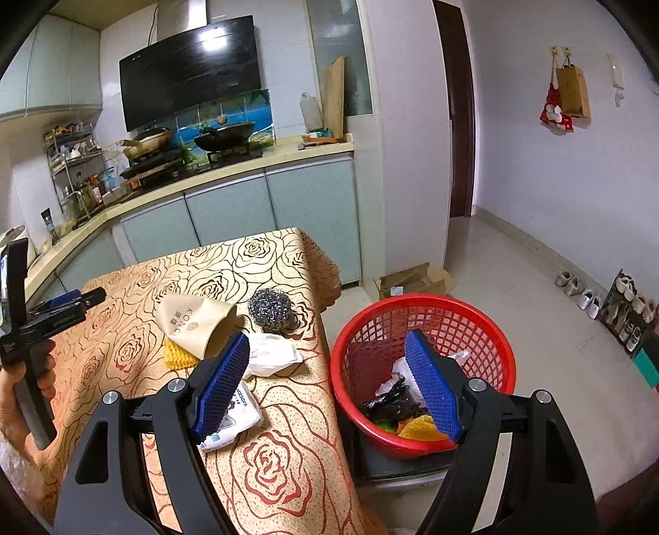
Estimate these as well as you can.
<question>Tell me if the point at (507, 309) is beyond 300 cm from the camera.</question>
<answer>no</answer>
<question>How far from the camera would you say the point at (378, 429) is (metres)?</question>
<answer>about 0.183 m</answer>
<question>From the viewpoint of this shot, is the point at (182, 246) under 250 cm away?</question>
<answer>yes</answer>
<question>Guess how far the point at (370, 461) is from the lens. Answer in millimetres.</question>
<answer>about 291 mm</answer>
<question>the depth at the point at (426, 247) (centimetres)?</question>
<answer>about 104.9 cm</answer>
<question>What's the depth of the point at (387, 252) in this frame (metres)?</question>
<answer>about 1.013 m</answer>
